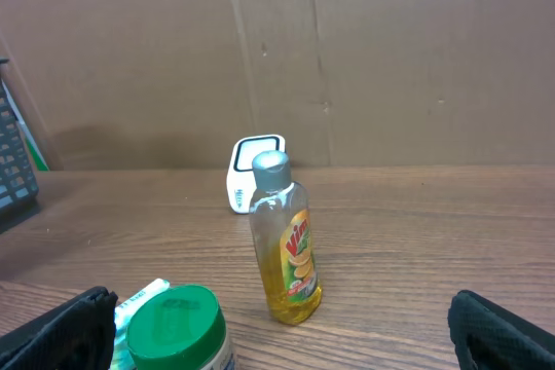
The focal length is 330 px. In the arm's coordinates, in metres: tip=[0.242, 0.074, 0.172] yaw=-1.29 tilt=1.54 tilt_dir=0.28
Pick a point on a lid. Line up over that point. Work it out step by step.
Lid: at (176, 329)
Going straight down, the gripper lands: below the picture
Error right in the picture ≈ -0.094 m
Error up in the picture ≈ 0.090 m
Picture right, in the arm's axes = (cos(yaw), sin(yaw)) = (cos(-1.29), sin(-1.29)) = (0.277, -0.961)
Picture up, in the arm's axes = (-sin(yaw), cos(yaw)) = (0.961, 0.277)
Move = error right × picture right + error up × picture up = -0.094 × (0.277, -0.961) + 0.090 × (0.961, 0.277) = (0.060, 0.115) m
New position = tip + move = (0.242, 0.074) + (0.060, 0.115) = (0.302, 0.189) m
Length of the move = √(0.060² + 0.115²) = 0.130 m
Lined up before the move (within 0.02 m)? 0.130 ≥ 0.02, so no
